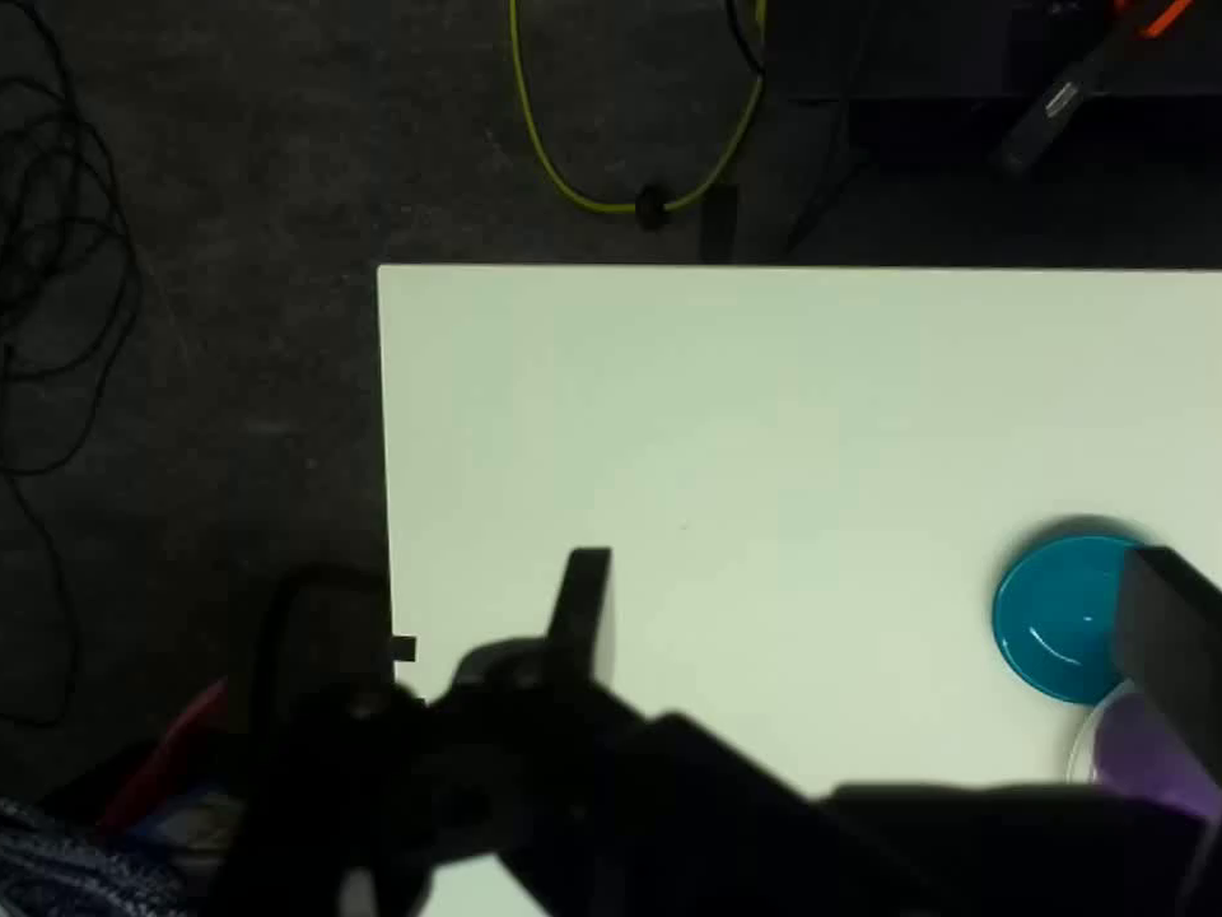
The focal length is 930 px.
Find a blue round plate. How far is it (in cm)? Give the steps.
Position in the image: (1058, 590)
Opposite edges: (1050, 696), (1070, 536)
Apparent size = sqrt((1070 - 1050)^2 + (696 - 536)^2) = 161 px
True size: about 9.2 cm
Depth = focal length * true size / apparent size = 930 * 9.2 / 161 = 53.1 cm
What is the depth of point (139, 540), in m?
1.794
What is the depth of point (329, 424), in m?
1.632
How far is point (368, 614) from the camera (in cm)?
168.3
